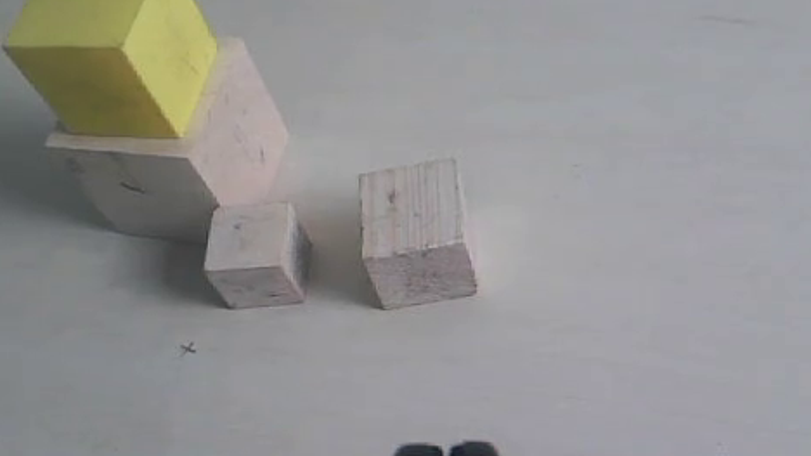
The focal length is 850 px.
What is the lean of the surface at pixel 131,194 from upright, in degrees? 0
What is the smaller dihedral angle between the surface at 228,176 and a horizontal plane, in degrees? 89
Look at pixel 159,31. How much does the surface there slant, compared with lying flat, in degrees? 87
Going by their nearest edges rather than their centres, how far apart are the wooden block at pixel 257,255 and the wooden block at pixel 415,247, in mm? 37
